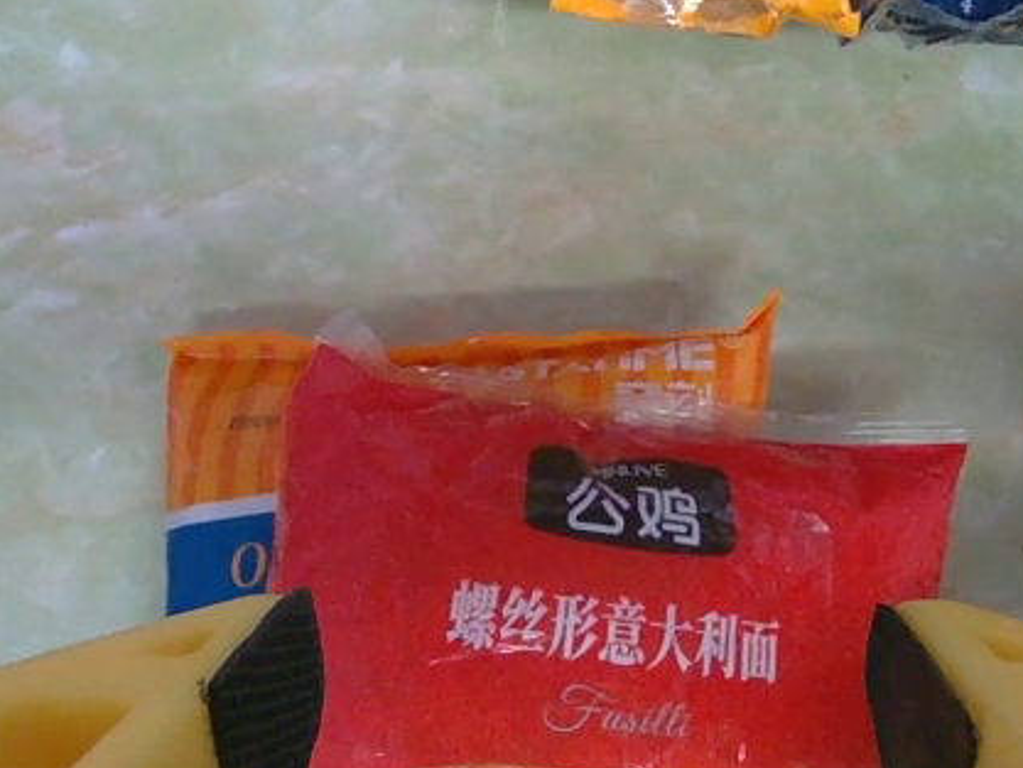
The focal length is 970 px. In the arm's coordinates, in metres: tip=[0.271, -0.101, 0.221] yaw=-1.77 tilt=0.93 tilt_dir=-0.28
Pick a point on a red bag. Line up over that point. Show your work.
Red bag: pixel (609, 607)
Going straight down, the gripper lands at: (538, 652)
Gap right in the image ≈ 0.014 m
Gap up in the image ≈ 0.009 m
Image right, in the arm's axes = (cos(yaw), sin(yaw)) = (cos(-1.77), sin(-1.77)) = (-0.198, -0.980)
Image up, in the arm's axes = (-sin(yaw), cos(yaw)) = (0.980, -0.198)
Move = gap right × image right + gap up × image up = 0.014 × (-0.198, -0.980) + 0.009 × (0.980, -0.198) = (0.006, -0.016) m
New position = tip + move = (0.271, -0.101) + (0.006, -0.016) = (0.277, -0.117) m
Distance to move = √(0.006² + (-0.016)²) = 0.017 m
Already lined up (within 0.02 m)? 0.017 < 0.02, so yes
